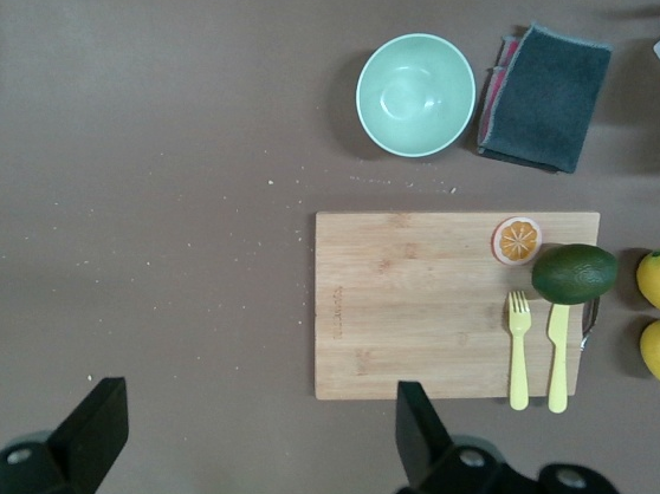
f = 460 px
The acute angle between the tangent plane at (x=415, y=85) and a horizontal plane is 12°.
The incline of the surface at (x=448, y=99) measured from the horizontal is 50°.
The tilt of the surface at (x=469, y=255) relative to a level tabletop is 0°.
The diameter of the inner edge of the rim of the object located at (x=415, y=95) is 109 millimeters.
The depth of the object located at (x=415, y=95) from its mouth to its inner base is 37 millimeters.
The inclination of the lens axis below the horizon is 75°.
